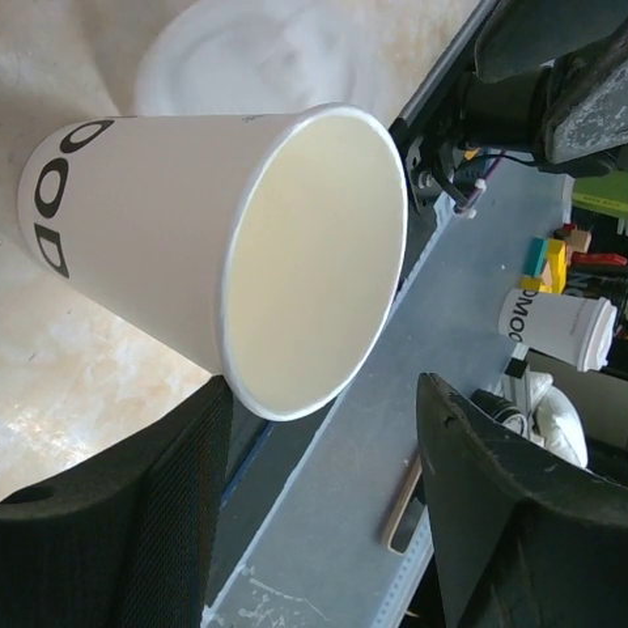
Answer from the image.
Input: How big is the white paper cup seen at (216,221) along its longest side?
Output: 10.9 centimetres
Input: If I'm looking through this camera, how far away is the white paper cup seen at (216,221)?
Output: 12.6 centimetres
